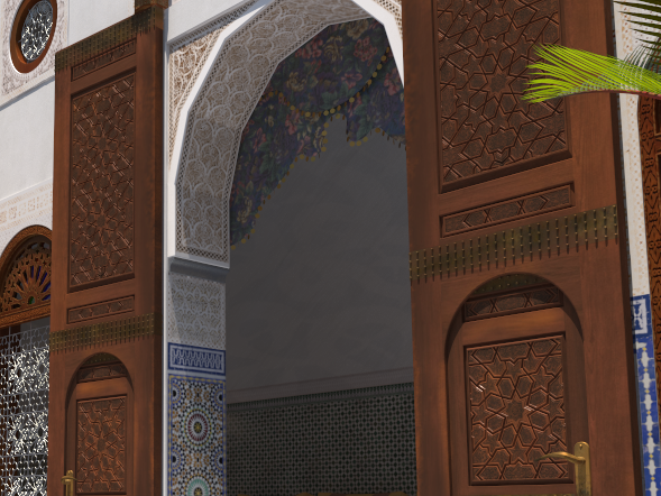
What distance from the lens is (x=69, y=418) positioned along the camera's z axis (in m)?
3.53

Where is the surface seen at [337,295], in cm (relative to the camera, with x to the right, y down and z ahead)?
(4, 29, 598)

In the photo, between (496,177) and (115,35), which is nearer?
(496,177)

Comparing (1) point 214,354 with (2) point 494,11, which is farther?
(1) point 214,354

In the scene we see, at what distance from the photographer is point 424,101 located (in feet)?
8.92

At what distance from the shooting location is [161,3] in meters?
3.66

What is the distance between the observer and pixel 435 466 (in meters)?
2.47

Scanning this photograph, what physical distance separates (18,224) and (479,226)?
2362mm

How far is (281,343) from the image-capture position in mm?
6224

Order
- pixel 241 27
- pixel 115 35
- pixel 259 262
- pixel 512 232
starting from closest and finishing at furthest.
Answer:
1. pixel 512 232
2. pixel 241 27
3. pixel 115 35
4. pixel 259 262

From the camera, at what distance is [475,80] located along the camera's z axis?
8.62ft

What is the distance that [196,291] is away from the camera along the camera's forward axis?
11.5 feet

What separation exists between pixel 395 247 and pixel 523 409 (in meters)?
3.42

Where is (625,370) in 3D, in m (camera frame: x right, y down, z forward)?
(0.65, 0.27, 2.20)

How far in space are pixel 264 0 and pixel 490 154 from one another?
1.15m

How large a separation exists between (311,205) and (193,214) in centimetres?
277

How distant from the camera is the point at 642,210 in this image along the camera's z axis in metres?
2.32

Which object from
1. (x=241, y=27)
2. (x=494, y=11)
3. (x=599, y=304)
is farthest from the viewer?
(x=241, y=27)

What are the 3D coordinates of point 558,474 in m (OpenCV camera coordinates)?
(0.52, 0.52, 2.27)

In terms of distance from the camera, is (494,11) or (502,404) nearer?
(502,404)

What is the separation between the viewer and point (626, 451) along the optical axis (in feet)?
7.09

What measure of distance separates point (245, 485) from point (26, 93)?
3.02 meters

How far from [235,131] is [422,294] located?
1.33 metres
